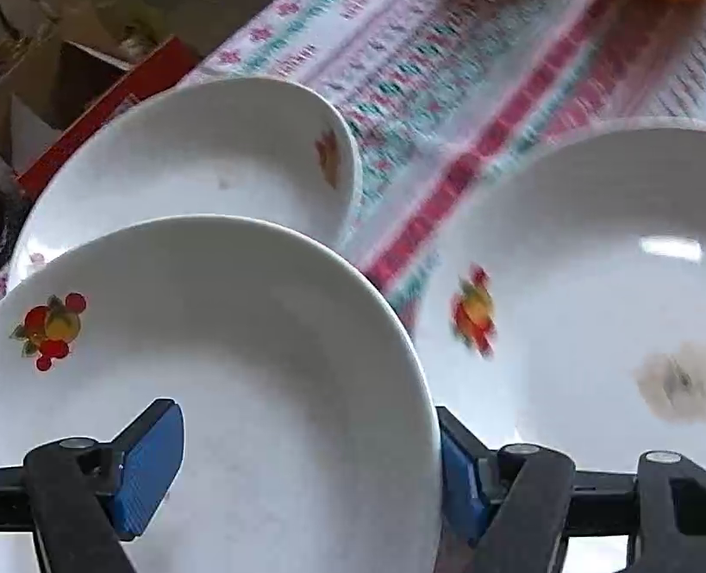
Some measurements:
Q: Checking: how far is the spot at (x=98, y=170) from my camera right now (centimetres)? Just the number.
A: 32.5
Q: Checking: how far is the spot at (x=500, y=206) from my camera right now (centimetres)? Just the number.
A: 23.5
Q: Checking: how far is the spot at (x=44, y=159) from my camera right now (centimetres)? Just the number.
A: 75.6
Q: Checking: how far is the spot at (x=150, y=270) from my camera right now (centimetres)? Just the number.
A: 18.0
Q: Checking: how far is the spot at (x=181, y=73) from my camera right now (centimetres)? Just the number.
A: 84.6
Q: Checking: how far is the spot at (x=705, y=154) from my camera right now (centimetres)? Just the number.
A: 22.1
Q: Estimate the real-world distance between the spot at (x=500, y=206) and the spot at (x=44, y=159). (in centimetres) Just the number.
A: 70.4
